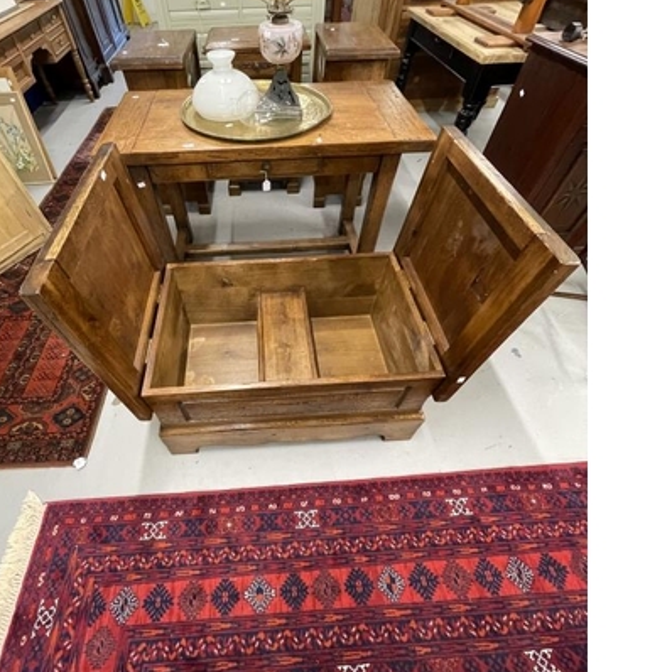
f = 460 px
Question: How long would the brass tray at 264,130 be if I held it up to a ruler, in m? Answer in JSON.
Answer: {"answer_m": 0.483}

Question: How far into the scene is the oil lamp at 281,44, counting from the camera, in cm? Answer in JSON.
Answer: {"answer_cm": 143.5}

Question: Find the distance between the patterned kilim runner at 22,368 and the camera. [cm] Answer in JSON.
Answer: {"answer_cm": 180.0}

